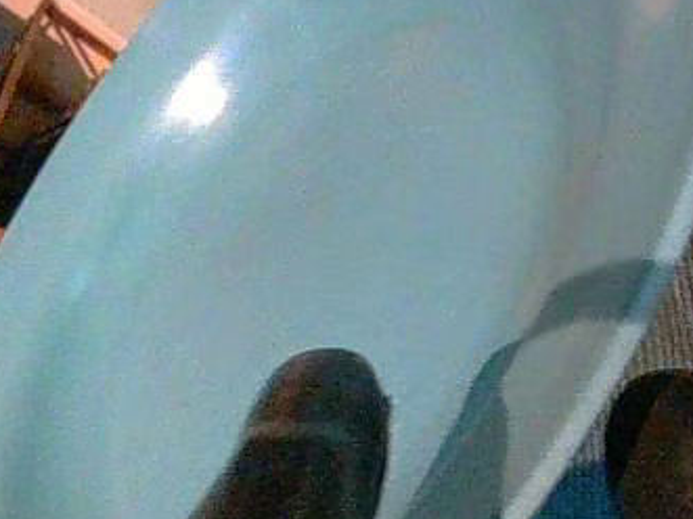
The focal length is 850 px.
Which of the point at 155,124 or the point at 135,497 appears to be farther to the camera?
the point at 155,124

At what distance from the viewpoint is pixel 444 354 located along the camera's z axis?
0.132 metres

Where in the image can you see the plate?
(313, 155)

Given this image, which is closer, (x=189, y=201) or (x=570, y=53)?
(x=570, y=53)

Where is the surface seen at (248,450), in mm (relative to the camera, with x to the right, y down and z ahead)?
(-9, 18, 81)

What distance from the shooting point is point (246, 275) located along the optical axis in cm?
20.6

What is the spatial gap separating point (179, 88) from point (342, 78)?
65mm

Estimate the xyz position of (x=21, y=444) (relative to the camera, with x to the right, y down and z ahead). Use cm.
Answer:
(-8.0, 4.7, 21.9)

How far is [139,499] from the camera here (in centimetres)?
19.7

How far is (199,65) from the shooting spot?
255 millimetres

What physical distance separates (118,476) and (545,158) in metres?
0.131

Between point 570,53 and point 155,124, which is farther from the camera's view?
point 155,124

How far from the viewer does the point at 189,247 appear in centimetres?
23.4

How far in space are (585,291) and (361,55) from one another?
121 mm

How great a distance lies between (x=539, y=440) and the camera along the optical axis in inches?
3.40

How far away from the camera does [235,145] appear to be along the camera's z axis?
239 millimetres

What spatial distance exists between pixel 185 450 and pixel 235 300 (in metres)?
0.036

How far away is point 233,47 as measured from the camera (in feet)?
0.817
